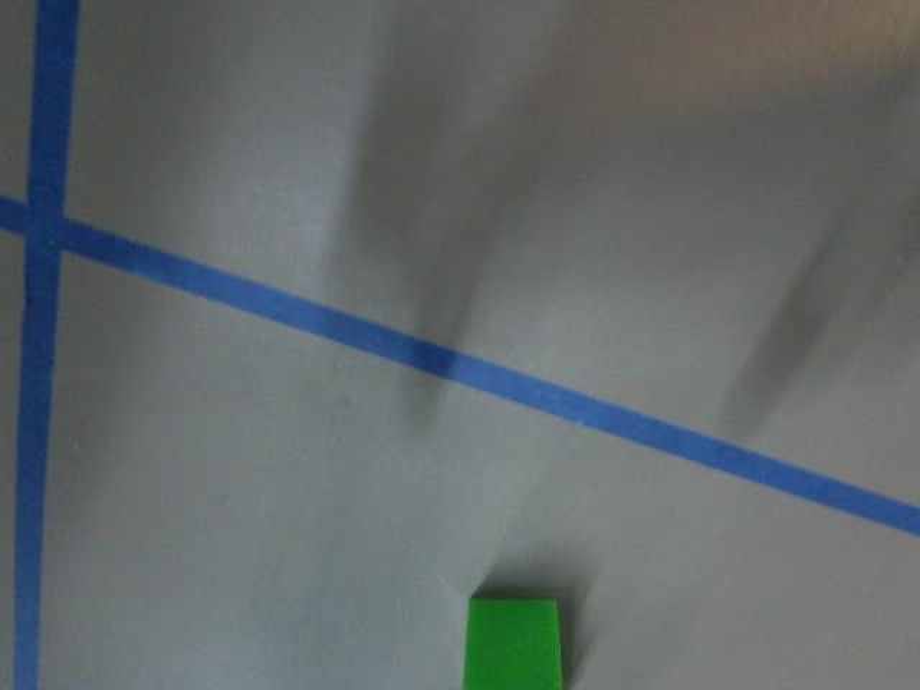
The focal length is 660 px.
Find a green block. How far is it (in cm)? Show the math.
Position in the image: (512, 633)
Endpoints: (466, 644), (559, 644)
Apparent size = 559 - 466 = 93 px
Real size: about 3.0 cm
Depth = focal length * real size / apparent size = 660 * 3.0 / 93 = 21.3 cm
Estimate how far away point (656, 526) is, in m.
0.216
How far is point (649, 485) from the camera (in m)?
0.208
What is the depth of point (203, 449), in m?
0.213
